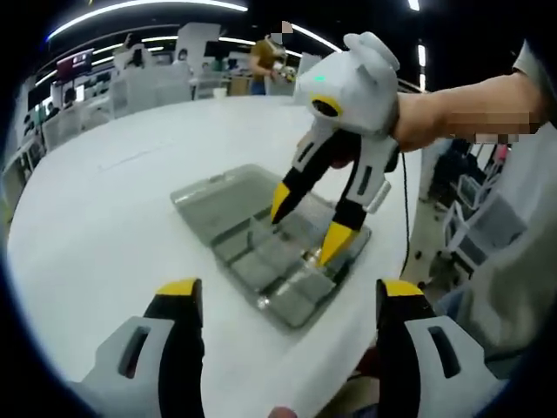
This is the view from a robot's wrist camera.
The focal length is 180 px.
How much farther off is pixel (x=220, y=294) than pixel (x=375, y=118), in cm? Estimated 6 centimeters.
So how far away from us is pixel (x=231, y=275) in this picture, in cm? About 19 centimeters from the camera.
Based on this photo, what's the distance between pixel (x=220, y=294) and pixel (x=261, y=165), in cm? I'd say 29 centimeters.
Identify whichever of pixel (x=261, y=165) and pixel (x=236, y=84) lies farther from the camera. My answer is pixel (x=236, y=84).
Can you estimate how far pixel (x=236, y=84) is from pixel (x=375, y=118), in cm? approx 453 centimeters
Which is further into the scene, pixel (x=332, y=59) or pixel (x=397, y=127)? Farther: pixel (x=397, y=127)
